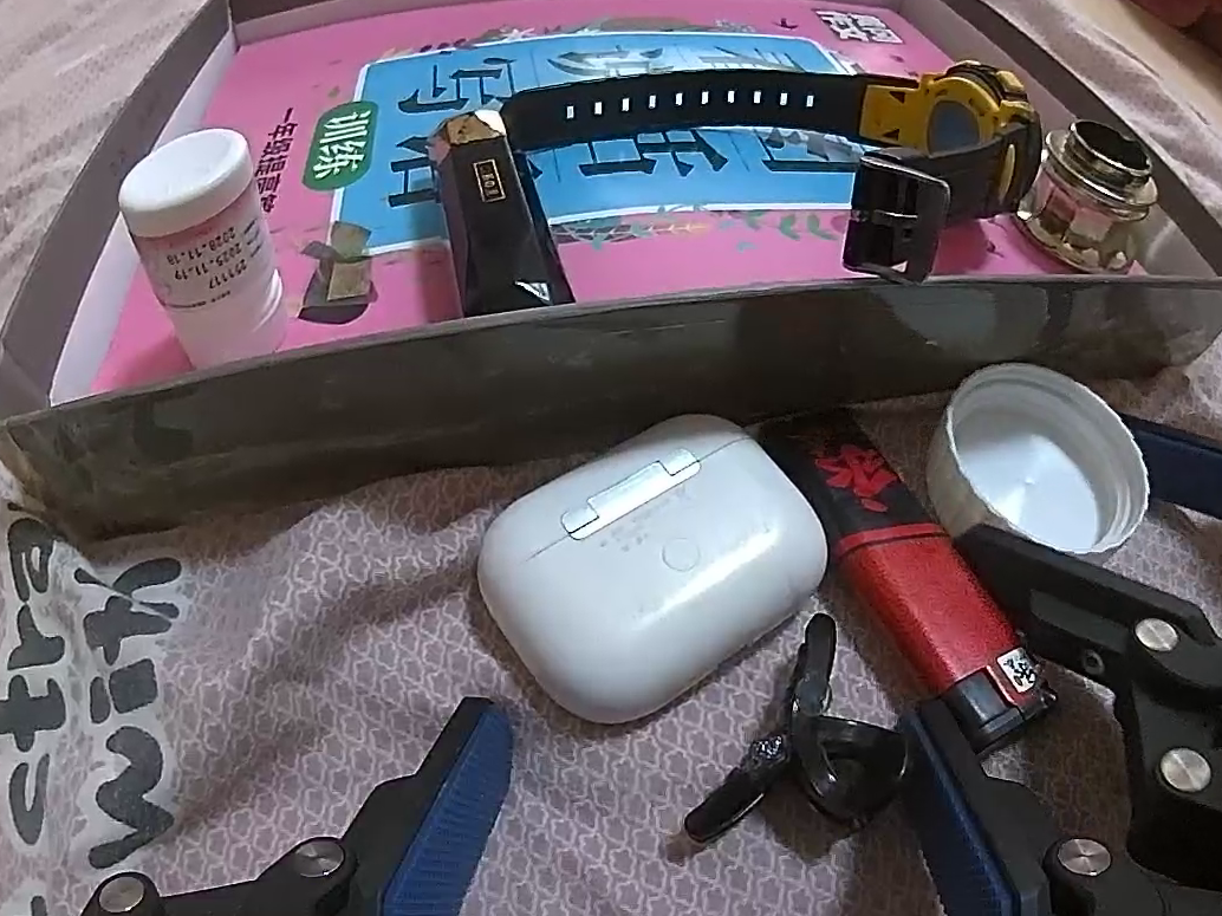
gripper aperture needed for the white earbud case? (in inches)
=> about 2.3 inches
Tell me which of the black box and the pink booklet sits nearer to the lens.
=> the black box
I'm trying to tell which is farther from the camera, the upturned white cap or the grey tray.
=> the upturned white cap
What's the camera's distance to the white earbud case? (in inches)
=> about 4.7 inches
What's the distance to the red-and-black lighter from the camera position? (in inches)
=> about 5.2 inches
